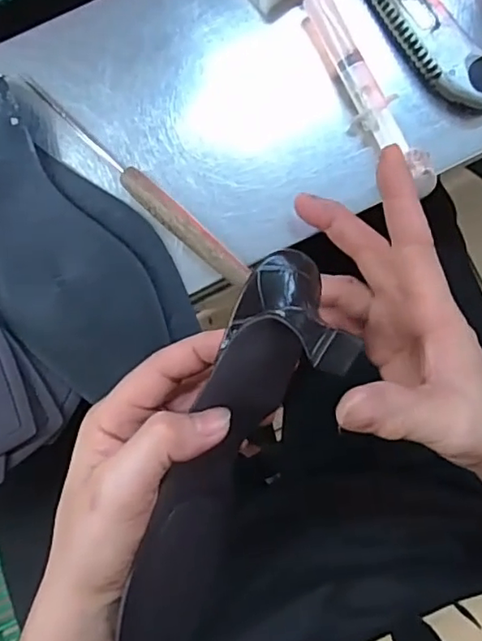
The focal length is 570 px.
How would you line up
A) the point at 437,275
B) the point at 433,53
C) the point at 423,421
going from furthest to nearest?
the point at 433,53 > the point at 437,275 > the point at 423,421

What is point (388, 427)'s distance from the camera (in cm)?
24.2

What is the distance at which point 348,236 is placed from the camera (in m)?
0.304

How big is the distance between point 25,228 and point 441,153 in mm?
258

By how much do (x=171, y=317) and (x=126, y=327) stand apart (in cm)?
2.7

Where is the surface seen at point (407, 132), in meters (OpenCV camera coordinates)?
(0.108, -0.122, 0.355)

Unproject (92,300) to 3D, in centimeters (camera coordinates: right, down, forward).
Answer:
(-8.8, -1.3, 34.7)

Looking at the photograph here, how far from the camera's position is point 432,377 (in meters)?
0.263

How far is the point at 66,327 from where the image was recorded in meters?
0.347

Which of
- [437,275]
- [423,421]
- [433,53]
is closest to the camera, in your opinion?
[423,421]

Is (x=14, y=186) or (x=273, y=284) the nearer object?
(x=273, y=284)

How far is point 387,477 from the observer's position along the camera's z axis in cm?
44.7

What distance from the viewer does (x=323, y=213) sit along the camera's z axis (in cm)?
30.6

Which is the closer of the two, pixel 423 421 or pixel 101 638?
pixel 423 421

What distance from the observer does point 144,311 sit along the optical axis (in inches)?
13.77

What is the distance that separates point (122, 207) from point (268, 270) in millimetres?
135

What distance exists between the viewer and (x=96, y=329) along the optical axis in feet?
1.144

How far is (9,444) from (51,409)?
0.028 metres

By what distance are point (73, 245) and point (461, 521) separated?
0.306m

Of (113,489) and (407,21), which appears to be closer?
(113,489)

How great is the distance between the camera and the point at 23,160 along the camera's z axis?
333 millimetres

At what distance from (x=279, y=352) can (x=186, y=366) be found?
4.4cm

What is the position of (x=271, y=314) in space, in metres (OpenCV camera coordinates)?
(0.014, -0.003, 0.257)
